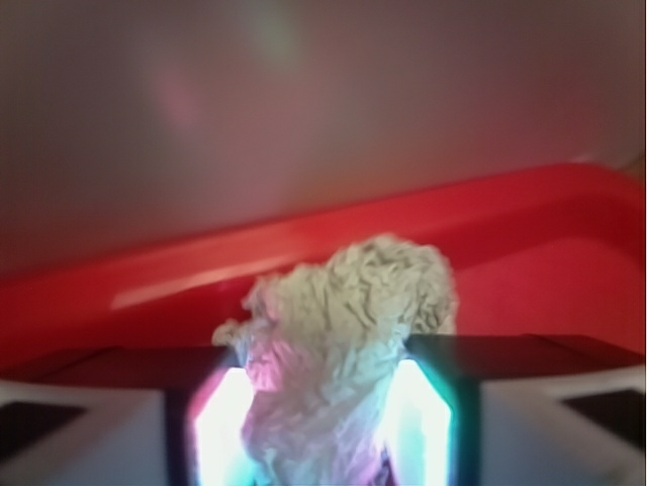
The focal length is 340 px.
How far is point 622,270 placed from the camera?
0.109 m

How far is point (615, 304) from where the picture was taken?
0.344 feet

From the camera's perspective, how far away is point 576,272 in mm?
106

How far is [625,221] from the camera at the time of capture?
10.7 cm

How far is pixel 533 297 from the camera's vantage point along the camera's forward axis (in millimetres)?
100

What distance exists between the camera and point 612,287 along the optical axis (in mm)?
107
